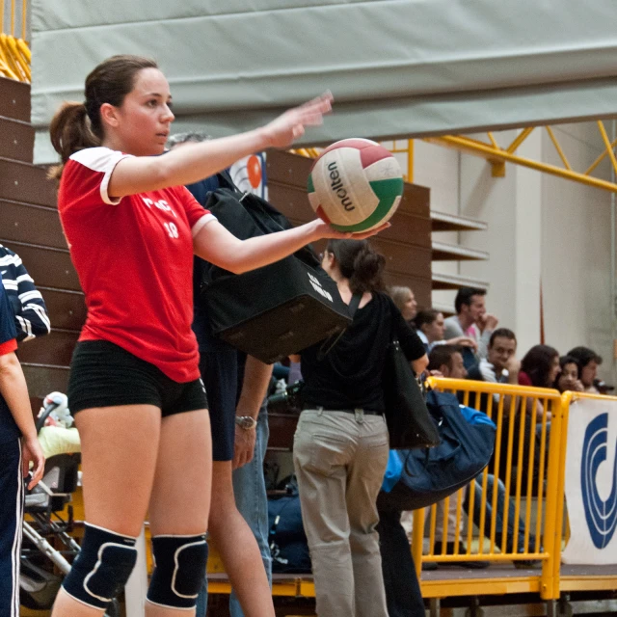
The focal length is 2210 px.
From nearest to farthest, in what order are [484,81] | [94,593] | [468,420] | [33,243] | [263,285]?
[94,593] < [263,285] < [484,81] < [468,420] < [33,243]

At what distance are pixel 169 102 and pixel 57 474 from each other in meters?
5.47

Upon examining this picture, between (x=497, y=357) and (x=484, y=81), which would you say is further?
(x=497, y=357)

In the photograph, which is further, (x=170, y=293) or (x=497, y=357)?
(x=497, y=357)

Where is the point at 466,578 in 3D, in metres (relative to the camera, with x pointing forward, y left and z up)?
(12.23, -0.87, -1.50)

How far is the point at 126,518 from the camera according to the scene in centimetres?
582

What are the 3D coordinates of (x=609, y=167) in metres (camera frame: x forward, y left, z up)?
(36.37, -4.96, 2.32)

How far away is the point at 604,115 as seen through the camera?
28.2ft

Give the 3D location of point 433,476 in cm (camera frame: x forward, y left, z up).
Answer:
(1109, -63, -84)

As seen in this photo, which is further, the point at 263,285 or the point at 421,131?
the point at 421,131

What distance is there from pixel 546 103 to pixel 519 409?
19.1 ft

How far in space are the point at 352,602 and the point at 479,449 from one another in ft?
6.20

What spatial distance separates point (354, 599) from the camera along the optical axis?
10008 mm

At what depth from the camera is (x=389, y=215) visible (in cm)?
658

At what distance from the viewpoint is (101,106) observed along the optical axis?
627 centimetres

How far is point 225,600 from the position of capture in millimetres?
12562

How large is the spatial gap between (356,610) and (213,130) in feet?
7.53

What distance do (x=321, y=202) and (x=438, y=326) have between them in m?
11.6

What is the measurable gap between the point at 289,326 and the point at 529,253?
2425 cm

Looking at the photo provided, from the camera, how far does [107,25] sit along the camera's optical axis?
9742mm

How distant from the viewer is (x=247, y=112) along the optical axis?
31.1ft

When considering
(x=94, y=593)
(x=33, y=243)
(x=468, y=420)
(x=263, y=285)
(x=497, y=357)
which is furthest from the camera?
(x=497, y=357)

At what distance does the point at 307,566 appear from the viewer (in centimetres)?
1196
